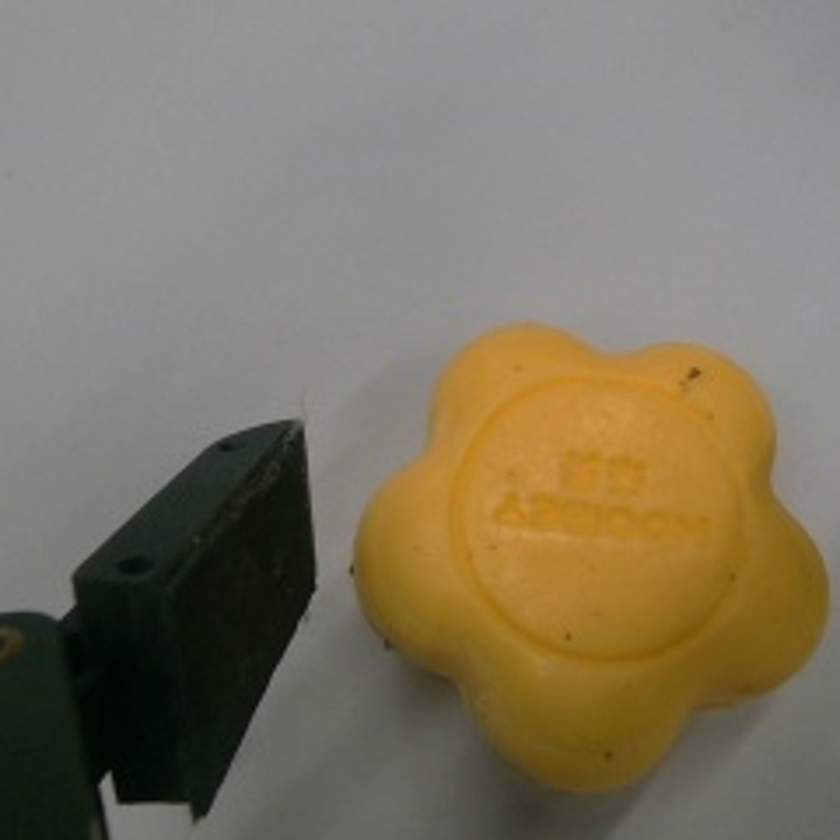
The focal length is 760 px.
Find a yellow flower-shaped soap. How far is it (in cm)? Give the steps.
Position in the image: (589, 568)
Edge pixels: (443, 387), (757, 692)
Apparent size = √((757 - 443)² + (692 - 387)²) = 438 px
Physical size ≈ 5.9 cm
Distance = focal length · physical size / apparent size = 760 · 5.9 / 438 = 10.2 cm
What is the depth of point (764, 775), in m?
0.118
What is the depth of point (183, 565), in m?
0.066
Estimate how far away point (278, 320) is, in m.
0.146
